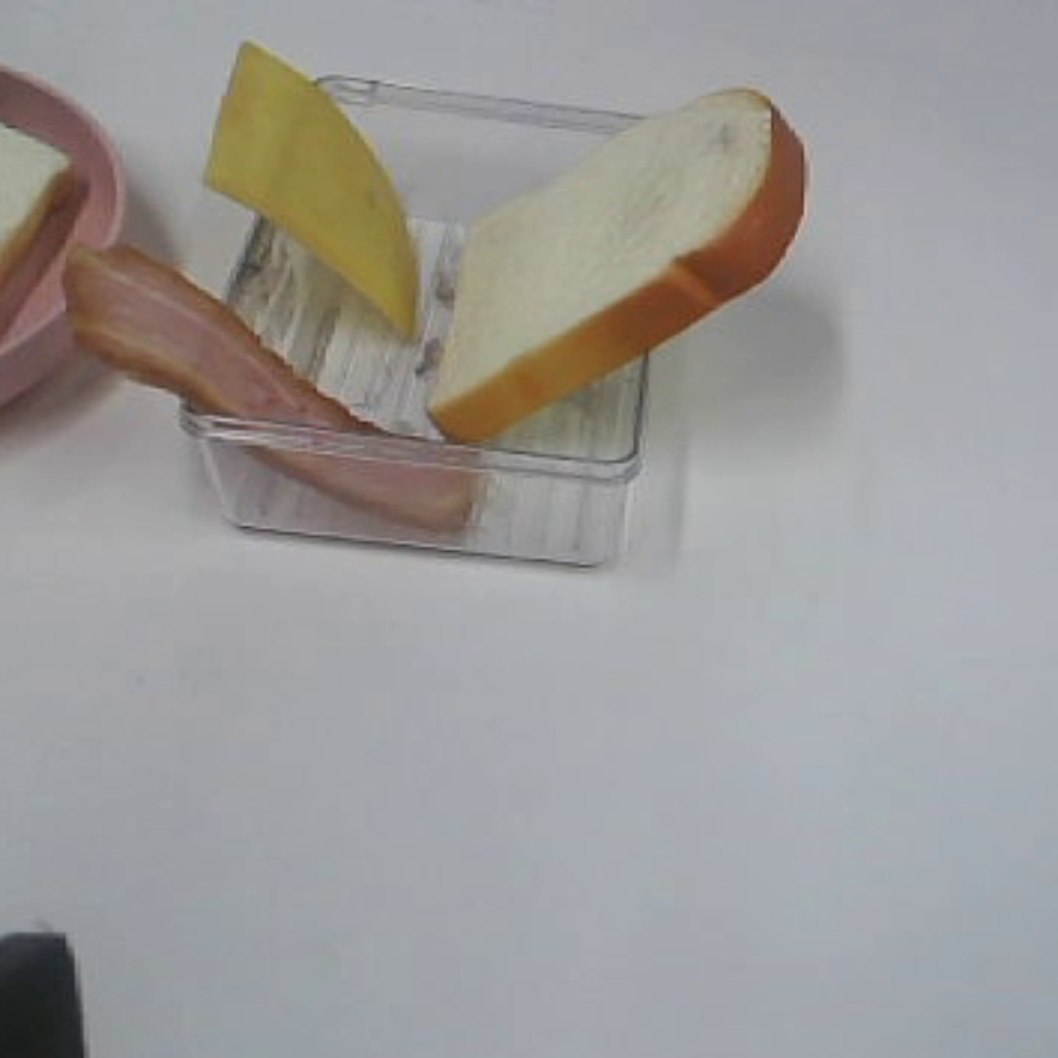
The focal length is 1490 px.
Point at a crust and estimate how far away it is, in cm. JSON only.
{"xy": [709, 276], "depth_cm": 42.9}
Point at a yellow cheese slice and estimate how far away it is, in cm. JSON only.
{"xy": [291, 156], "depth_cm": 49.1}
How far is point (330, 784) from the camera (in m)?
0.403
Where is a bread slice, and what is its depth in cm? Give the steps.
Position in the image: (682, 210)
Edges: (439, 361), (798, 140)
Size in the image = √((798 − 439)² + (361 − 140)²) = 422 px
Real size ≈ 13.1 cm
Depth = focal length × real size / size in the image = 1490 × 13.1 / 422 = 46.3 cm
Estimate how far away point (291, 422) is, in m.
0.429
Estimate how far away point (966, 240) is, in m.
0.583
